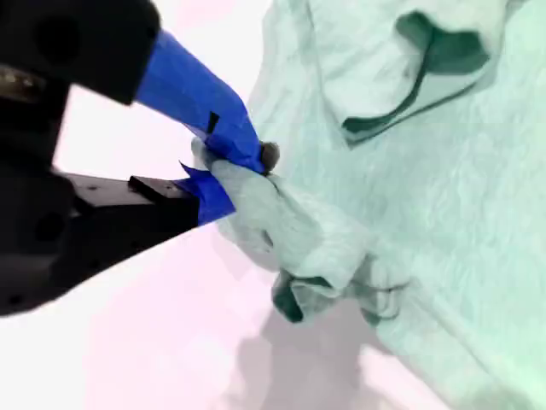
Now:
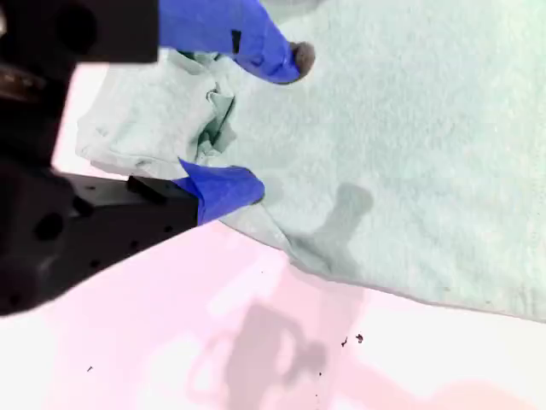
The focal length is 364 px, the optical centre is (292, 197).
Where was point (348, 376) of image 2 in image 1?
out of view
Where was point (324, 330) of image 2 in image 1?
out of view
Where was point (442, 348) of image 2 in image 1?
out of view
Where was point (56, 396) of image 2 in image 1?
out of view
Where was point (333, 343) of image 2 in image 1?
out of view
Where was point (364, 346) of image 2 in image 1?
out of view
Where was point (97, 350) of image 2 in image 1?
out of view
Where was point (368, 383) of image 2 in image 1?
out of view
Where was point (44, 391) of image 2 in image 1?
out of view
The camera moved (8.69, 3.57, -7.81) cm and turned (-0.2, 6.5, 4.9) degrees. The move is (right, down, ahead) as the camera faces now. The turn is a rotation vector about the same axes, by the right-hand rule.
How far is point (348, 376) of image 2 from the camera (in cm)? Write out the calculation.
Same point in image 1: out of view, so can't triangulate
Depth ≈ 14.4 cm
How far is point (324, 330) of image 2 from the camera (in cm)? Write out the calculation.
Same point in image 1: out of view, so can't triangulate
Depth ≈ 15.2 cm
